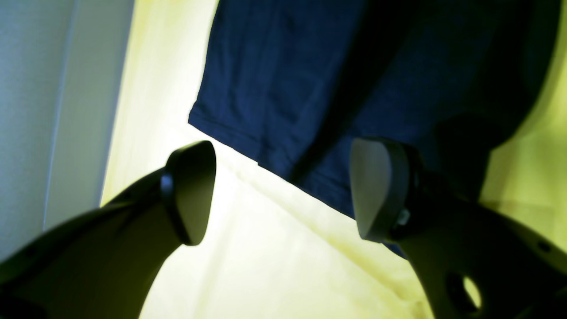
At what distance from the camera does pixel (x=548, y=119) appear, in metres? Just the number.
0.126
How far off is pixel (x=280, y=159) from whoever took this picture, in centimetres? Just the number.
23.7
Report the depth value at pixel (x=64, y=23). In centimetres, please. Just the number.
44.3
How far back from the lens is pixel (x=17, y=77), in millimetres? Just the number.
429
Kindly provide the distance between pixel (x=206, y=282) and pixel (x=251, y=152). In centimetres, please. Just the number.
18.8
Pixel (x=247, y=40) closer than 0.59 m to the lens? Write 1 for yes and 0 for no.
1
